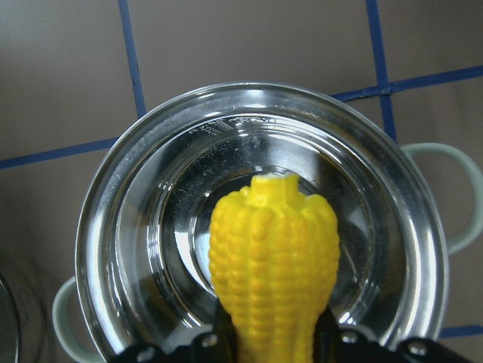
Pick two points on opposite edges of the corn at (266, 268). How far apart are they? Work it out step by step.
Actual size ≈ 4.6 cm
Edge pixels: (210, 268), (336, 268)
Apparent size = 336 − 210 = 126 px
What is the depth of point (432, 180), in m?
0.332
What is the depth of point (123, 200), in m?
0.254
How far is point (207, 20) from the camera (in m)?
0.357
